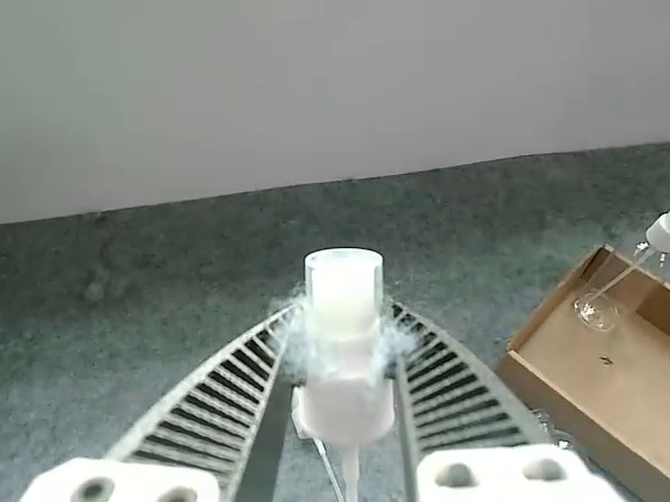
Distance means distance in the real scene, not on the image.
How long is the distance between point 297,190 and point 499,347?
0.236 metres

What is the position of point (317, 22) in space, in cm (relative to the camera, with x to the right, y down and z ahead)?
(-1.3, -17.1, 38.9)

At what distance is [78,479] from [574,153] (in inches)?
24.82

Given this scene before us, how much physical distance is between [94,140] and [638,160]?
576mm

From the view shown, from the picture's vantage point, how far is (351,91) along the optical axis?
447mm

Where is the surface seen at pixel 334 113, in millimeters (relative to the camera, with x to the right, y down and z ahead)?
(-1, -122, 460)

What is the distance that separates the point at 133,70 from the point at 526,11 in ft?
1.040

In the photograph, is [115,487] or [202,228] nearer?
[115,487]

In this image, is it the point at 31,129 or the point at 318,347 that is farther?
the point at 31,129

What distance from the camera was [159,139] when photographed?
430 mm

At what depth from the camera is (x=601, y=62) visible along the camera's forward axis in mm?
501

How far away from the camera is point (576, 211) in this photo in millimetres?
544

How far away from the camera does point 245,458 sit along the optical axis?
0.286 feet

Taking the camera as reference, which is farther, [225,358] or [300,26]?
[300,26]

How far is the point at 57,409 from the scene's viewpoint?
1.184 ft

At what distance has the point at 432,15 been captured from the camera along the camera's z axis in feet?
1.351

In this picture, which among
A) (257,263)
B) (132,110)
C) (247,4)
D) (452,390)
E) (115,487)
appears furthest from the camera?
(257,263)

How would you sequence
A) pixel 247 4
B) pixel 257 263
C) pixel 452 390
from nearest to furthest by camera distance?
1. pixel 452 390
2. pixel 247 4
3. pixel 257 263

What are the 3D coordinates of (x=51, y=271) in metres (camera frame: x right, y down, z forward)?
(-0.233, 0.017, 0.429)

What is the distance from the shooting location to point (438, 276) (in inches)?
18.54

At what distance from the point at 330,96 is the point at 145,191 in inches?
7.32

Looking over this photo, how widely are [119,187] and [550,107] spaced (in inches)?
16.62

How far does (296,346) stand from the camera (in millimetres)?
120
